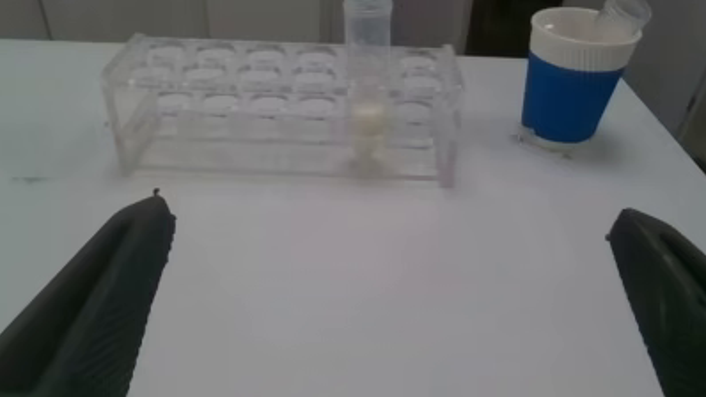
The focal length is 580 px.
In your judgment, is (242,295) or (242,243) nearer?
(242,295)

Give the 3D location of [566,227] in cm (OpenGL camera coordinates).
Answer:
(14.2, -2.0, -38.4)

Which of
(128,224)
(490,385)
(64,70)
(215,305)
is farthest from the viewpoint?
(64,70)

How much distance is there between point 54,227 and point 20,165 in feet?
0.29

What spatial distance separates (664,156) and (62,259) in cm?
44.7

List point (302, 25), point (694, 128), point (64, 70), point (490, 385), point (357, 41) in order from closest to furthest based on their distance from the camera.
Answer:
1. point (490, 385)
2. point (357, 41)
3. point (64, 70)
4. point (302, 25)
5. point (694, 128)

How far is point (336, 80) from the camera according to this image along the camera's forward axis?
412 mm

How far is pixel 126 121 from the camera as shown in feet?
1.33

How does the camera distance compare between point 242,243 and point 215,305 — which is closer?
point 215,305

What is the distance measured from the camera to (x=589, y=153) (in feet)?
1.52

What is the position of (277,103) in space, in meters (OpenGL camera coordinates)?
(-0.052, 0.064, -0.398)

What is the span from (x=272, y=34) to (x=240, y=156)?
85.8 cm

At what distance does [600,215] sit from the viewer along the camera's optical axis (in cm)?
39.7

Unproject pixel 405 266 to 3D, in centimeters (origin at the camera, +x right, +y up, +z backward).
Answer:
(3.1, -4.1, -34.5)

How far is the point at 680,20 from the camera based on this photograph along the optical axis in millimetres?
1460

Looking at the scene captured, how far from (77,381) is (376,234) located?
0.29m

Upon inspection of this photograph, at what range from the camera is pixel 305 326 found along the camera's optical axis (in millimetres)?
303

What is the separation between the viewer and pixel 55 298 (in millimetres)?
89

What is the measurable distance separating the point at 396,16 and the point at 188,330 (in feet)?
3.58

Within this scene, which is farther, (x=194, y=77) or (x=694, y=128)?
(x=694, y=128)

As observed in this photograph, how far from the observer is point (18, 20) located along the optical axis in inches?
53.85

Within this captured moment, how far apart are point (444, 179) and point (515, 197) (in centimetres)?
5.1

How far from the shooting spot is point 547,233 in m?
0.38
